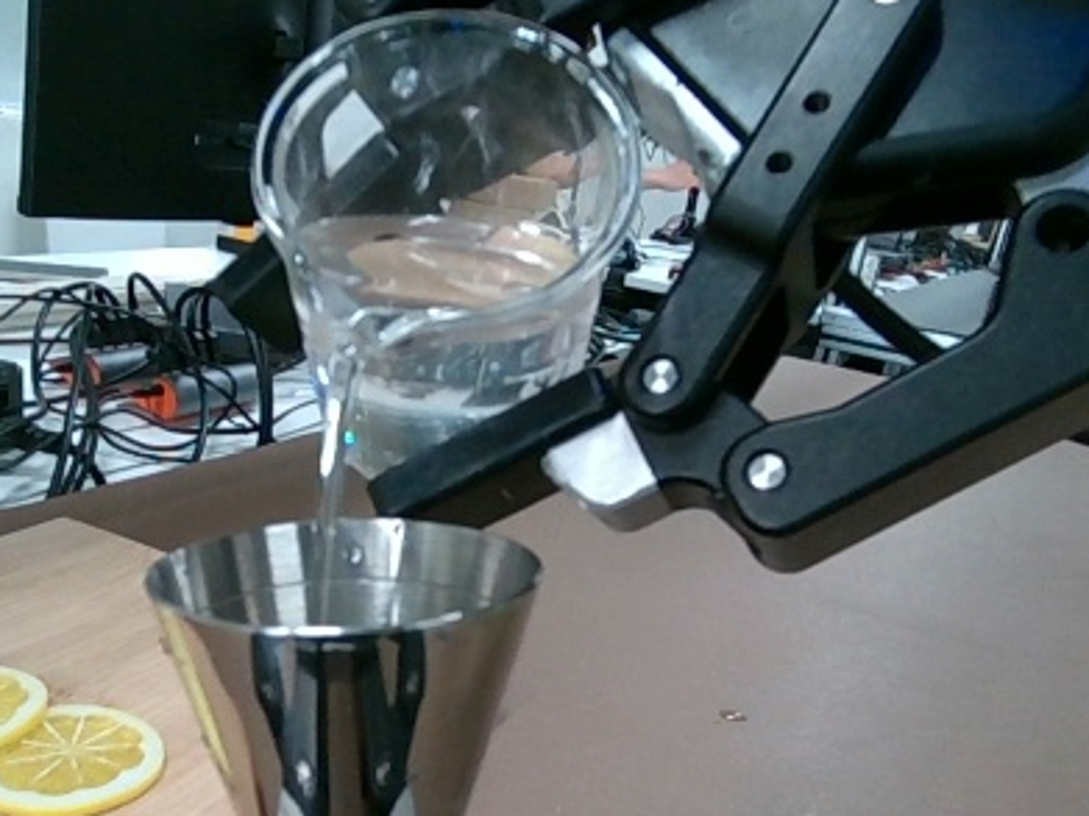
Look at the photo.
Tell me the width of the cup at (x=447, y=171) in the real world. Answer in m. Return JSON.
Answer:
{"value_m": 0.056}
